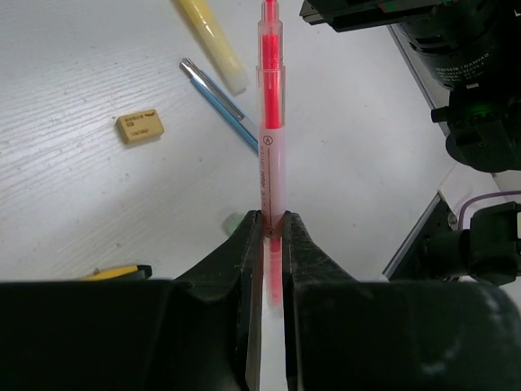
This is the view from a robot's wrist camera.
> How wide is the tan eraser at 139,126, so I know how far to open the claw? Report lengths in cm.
About 3.6 centimeters, judging by the image.
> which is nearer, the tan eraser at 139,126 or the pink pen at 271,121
It's the pink pen.
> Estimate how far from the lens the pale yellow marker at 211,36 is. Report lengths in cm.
Roughly 36.0 centimeters from the viewpoint.
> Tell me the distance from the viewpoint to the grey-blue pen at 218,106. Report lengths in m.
Its depth is about 0.357 meters.
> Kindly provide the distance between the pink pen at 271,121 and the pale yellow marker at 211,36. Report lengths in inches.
About 10.9 inches, straight-line.
